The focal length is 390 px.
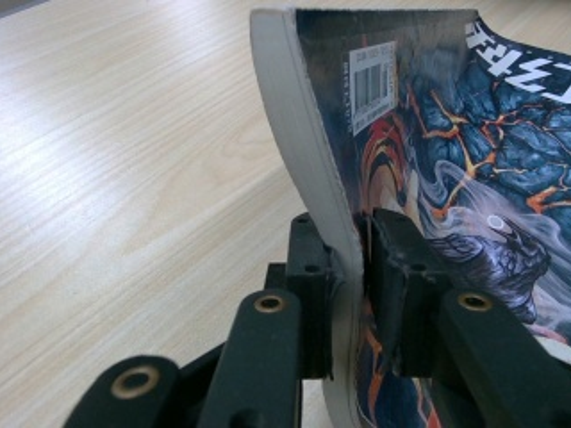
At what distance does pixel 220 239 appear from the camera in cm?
18.9

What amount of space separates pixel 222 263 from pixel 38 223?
105 mm

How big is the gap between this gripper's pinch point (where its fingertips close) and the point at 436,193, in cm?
7.9

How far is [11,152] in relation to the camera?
256mm

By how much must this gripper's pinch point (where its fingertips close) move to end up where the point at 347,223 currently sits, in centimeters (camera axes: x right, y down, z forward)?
(-0.6, -0.6, -3.2)

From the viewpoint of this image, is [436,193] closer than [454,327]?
No

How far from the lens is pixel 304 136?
0.243 ft

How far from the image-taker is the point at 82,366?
0.16 m

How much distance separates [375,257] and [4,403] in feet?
0.50

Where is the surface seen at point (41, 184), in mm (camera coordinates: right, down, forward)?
(-138, -17, 232)

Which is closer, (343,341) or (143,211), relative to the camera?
(343,341)

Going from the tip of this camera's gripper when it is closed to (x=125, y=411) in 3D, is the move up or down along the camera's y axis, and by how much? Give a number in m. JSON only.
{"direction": "down", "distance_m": 0.018}

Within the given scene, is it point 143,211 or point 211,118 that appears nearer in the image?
point 143,211

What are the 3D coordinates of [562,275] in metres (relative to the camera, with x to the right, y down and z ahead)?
(0.098, 0.022, 0.129)

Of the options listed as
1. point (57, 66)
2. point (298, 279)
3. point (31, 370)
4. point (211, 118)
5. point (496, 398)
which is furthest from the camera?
point (57, 66)

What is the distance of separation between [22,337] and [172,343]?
65 mm

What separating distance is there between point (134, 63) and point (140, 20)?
0.08 metres

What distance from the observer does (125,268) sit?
0.18 meters

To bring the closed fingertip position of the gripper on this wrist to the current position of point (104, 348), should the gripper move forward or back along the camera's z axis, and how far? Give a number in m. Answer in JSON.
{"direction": "forward", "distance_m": 0.049}

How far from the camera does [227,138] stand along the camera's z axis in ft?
0.78

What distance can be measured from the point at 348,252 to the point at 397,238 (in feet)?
0.04

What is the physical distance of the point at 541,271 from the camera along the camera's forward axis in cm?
13.3

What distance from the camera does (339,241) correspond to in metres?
0.08

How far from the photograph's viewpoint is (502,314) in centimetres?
6.2

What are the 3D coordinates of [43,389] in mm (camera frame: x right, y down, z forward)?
(-91, 66, 153)

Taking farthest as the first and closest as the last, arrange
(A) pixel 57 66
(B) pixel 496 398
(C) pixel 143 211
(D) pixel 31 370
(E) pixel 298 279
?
(A) pixel 57 66 > (C) pixel 143 211 > (D) pixel 31 370 > (E) pixel 298 279 > (B) pixel 496 398

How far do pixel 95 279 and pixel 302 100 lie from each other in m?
0.15
